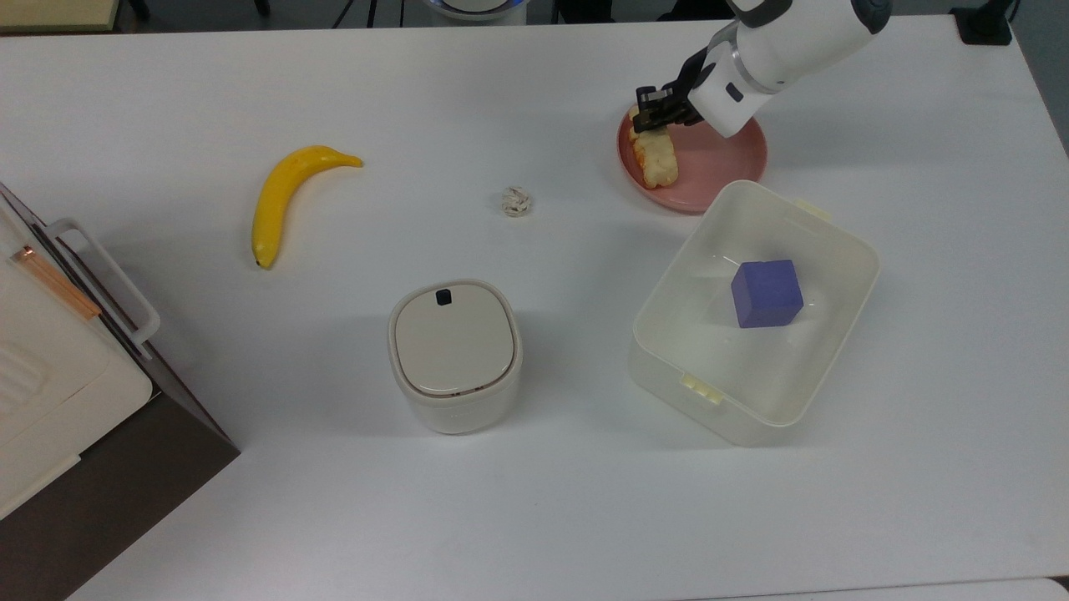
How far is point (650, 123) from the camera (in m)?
0.933
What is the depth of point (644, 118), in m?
0.909
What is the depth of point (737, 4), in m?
0.707
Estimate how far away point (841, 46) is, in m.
0.681
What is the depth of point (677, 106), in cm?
87.5
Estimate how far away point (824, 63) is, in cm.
71.2
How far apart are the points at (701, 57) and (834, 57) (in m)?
0.158
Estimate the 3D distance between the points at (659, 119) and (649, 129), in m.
0.053
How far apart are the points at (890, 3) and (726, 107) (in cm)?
16.9
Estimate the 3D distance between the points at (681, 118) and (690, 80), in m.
0.092
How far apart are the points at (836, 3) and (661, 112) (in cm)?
27.9
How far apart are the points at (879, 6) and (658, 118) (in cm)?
30.2
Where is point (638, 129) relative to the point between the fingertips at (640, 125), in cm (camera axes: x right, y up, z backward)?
-0.4, -0.8, 1.1
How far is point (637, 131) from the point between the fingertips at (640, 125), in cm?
1.5
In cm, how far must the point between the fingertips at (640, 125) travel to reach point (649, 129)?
1.7
